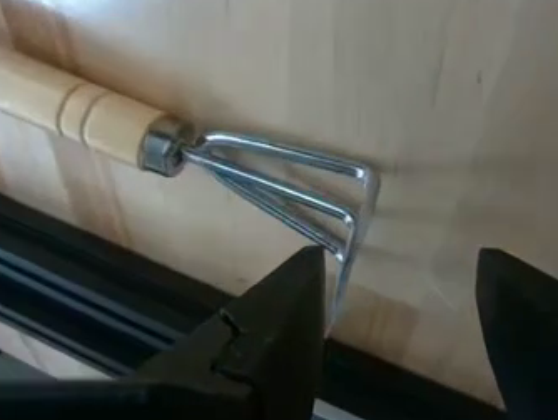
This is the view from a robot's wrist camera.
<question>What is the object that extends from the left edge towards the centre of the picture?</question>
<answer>A hand tool with metal prongs</answer>
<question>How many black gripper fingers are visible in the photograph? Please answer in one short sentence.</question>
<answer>Two black gripper fingers are visible.</answer>
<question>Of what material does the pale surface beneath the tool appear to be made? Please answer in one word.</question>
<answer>Wood</answer>
<question>What side-to-side motion aligns the claw with the wooden-handled hand fork located at (101, 121)?</question>
<answer>Compared with the fingertips, the wooden-handled hand fork located at (101, 121) sits off to the side by 7.6 centimetres left.</answer>
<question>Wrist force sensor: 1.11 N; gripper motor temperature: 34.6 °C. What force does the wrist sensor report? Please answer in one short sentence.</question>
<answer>The wrist sensor reports a force of 1.11 N.</answer>
<question>Looking down the gripper's axis, how far ahead of the tips is the wooden-handled hand fork located at (101, 121)?</question>
<answer>The remaining forward travel before the fingers are even with the wooden-handled hand fork located at (101, 121) is 4.0 centimetres.</answer>
